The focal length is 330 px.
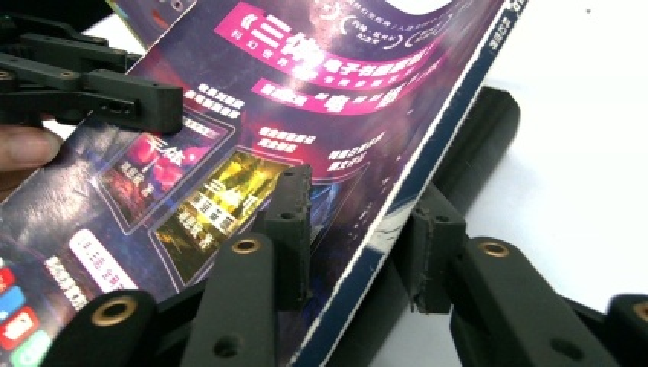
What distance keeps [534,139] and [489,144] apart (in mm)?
53

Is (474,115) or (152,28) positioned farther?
(152,28)

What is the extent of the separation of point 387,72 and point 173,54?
122mm

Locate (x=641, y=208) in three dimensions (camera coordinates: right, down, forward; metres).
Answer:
(0.139, 0.011, 0.145)

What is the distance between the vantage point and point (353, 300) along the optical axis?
0.286 ft

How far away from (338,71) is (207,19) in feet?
0.295

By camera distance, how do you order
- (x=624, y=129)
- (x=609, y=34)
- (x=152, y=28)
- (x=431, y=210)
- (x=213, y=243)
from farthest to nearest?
(x=152, y=28)
(x=609, y=34)
(x=624, y=129)
(x=213, y=243)
(x=431, y=210)

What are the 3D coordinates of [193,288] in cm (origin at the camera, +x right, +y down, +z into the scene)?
(-2.8, 2.3, 7.1)

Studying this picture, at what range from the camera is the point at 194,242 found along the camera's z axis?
0.132m

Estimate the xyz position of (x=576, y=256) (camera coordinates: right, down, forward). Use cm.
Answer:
(10.7, 3.1, 14.0)

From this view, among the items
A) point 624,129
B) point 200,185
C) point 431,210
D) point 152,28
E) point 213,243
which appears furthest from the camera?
point 152,28

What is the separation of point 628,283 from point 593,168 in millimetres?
57

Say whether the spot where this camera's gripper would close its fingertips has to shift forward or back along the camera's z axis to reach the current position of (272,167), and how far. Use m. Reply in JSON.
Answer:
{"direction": "forward", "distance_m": 0.032}

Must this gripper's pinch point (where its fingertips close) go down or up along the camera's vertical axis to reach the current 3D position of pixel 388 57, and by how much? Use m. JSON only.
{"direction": "up", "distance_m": 0.072}

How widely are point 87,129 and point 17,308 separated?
0.285 ft

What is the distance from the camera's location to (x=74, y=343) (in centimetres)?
4.8

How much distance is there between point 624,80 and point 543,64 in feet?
0.137

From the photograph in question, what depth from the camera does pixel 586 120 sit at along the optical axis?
0.178 metres

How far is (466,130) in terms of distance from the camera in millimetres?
145

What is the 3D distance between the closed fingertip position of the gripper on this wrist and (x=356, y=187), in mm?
7

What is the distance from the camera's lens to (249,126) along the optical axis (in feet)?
0.545

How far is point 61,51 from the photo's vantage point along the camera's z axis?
180 mm

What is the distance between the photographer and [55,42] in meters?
0.181

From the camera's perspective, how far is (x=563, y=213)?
5.97 inches

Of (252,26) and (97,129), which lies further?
(252,26)

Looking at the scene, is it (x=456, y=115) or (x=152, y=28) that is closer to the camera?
(x=456, y=115)

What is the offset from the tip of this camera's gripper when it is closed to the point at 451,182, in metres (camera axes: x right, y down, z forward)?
(0.044, -0.007, 0.024)
